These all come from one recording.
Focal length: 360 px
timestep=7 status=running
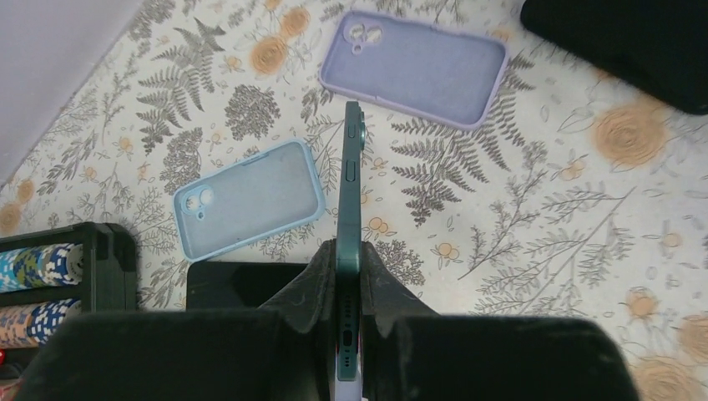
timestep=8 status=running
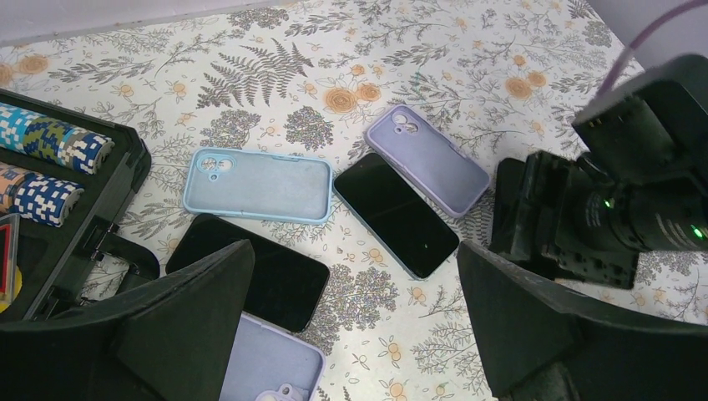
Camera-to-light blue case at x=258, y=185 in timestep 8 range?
38.9 cm.
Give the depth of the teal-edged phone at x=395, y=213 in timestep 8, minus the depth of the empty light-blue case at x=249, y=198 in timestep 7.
6.0 cm.
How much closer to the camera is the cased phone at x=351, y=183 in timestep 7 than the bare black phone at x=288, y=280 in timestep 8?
22.0 cm.
